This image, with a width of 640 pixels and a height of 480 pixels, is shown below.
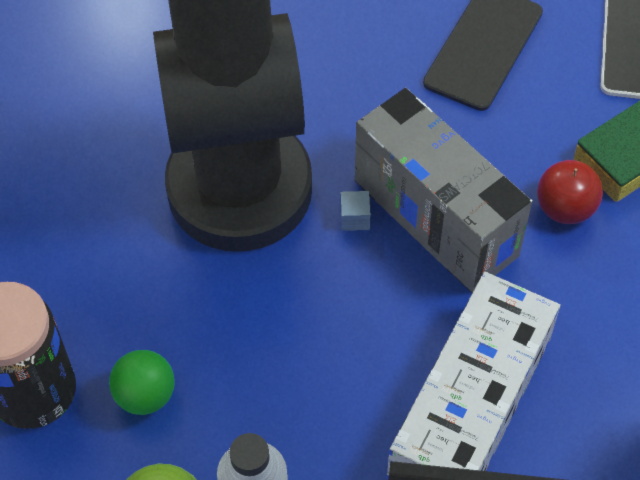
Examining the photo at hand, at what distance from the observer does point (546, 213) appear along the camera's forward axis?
1.303 metres

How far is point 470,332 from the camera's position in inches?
46.65

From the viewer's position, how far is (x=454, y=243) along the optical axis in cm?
124.8

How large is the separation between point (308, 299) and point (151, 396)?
0.602 feet

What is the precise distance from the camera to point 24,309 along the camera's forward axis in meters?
1.120

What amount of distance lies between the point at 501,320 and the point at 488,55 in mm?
344

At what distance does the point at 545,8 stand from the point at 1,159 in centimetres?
58.5

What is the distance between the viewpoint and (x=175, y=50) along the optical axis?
1147 mm

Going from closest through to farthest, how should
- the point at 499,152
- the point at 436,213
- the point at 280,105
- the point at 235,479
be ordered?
1. the point at 235,479
2. the point at 280,105
3. the point at 436,213
4. the point at 499,152

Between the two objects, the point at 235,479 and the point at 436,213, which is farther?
the point at 436,213

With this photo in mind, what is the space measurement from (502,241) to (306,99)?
28.0cm

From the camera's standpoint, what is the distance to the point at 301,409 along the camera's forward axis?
1.223m

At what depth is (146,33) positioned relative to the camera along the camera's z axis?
1445 mm

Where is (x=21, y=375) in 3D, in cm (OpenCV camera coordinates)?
(-24.3, 11.0, 112.2)

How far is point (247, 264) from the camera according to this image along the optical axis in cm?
130.0

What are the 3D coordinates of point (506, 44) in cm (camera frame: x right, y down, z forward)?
(19.2, -20.2, 142.3)

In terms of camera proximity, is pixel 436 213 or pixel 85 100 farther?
pixel 85 100
